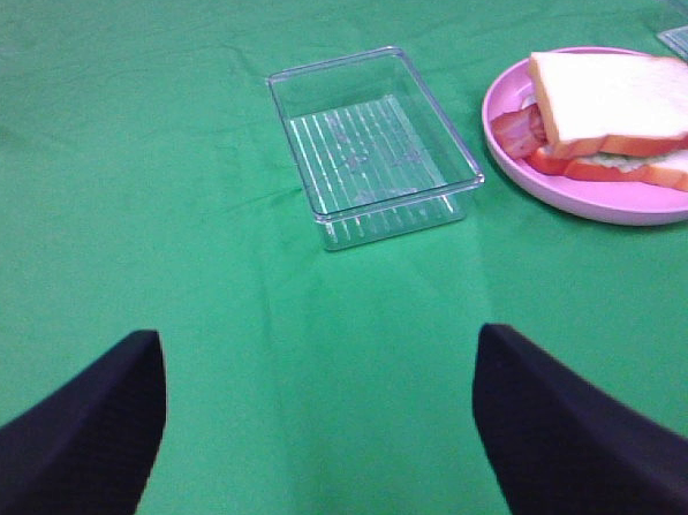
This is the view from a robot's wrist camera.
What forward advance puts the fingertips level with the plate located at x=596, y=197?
About 33.3 cm.
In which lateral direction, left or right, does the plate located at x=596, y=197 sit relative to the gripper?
Right.
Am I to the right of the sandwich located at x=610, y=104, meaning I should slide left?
No.
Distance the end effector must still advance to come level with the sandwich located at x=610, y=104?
About 36.0 cm.
